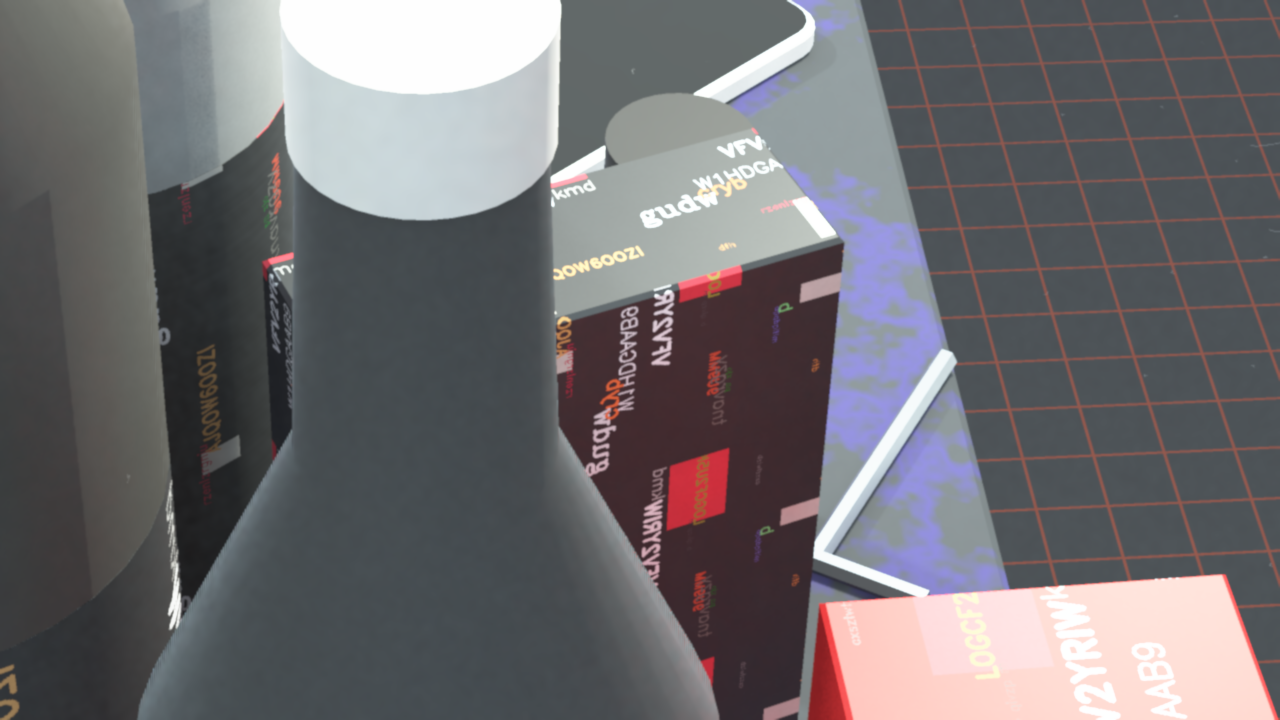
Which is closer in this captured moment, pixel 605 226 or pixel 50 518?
pixel 50 518

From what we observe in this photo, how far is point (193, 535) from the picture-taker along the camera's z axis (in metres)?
0.627

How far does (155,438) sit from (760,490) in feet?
0.423

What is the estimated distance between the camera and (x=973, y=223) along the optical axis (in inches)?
78.73

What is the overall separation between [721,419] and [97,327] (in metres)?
0.139

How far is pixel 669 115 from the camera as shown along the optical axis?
662mm

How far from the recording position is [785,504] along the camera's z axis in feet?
1.941

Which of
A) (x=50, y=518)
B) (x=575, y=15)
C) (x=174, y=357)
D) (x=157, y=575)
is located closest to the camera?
(x=50, y=518)

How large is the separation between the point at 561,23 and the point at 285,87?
495 millimetres

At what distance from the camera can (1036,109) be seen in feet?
6.843

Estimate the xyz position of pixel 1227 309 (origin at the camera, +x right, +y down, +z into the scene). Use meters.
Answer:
(0.343, -0.030, 1.949)

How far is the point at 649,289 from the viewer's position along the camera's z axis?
21.38 inches

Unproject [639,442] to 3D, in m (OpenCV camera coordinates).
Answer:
(0.000, 0.014, 0.564)

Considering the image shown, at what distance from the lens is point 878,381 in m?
0.765

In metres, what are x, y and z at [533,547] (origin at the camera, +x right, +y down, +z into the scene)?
(-0.013, 0.022, 0.394)

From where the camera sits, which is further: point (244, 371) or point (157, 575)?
point (244, 371)

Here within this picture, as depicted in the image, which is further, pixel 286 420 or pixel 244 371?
pixel 244 371

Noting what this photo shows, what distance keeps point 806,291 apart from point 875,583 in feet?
0.542

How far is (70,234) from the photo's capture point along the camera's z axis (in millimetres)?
449

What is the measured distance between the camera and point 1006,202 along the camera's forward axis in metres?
2.016

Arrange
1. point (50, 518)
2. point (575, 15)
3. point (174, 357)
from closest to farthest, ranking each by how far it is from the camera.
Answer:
point (50, 518) → point (174, 357) → point (575, 15)

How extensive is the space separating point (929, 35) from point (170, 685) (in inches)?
69.05
